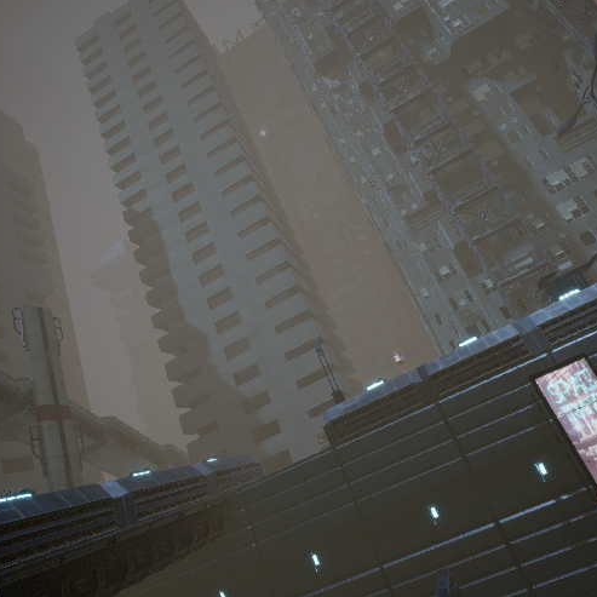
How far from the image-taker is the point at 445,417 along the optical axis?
61.8 feet

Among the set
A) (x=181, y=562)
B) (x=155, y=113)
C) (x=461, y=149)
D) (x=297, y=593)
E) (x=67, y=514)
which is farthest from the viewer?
(x=155, y=113)

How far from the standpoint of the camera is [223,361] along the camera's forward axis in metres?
40.5

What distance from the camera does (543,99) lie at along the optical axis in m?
37.7

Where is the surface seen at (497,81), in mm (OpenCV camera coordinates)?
(19790, -21300, 38386)

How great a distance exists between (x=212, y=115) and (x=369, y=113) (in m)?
20.0

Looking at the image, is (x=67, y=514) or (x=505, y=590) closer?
(x=67, y=514)

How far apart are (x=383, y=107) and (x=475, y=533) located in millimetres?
38779

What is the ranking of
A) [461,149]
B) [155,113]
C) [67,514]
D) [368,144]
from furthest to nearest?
[155,113], [368,144], [461,149], [67,514]

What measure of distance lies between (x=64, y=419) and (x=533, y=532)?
29.6m

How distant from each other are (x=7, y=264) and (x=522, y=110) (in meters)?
60.3

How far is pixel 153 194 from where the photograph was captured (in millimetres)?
50509

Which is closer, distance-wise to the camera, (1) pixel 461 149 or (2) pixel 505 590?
(2) pixel 505 590

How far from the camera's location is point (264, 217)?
43775 mm

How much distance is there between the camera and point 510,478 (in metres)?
17.0

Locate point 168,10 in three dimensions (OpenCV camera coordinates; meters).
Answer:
(-17.66, -39.90, 59.28)

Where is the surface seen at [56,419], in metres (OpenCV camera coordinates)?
(-16.40, 8.41, 27.56)

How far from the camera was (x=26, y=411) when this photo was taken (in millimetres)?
30109

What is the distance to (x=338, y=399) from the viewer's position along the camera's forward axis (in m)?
23.6

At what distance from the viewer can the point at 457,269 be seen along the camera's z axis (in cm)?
3459

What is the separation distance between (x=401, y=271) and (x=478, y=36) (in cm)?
2410

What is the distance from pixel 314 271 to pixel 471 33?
148ft
